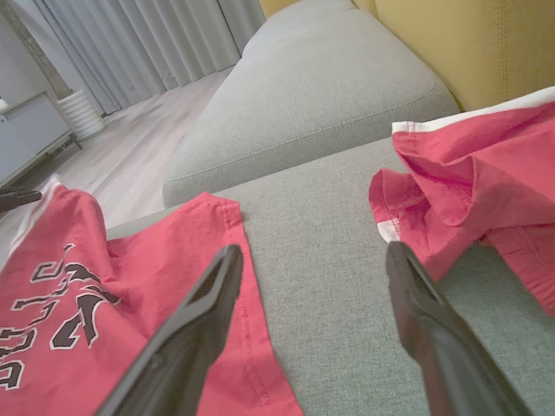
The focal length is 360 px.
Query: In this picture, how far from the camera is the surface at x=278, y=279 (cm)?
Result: 26cm.
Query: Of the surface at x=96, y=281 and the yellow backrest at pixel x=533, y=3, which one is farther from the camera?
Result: The yellow backrest at pixel x=533, y=3.
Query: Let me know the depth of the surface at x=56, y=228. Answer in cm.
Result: 40cm.
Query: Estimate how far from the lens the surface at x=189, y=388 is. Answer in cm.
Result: 7cm.
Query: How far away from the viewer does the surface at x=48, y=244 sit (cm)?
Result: 39cm.
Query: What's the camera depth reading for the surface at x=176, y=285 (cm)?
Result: 29cm.
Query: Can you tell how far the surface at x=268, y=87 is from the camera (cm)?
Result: 78cm.
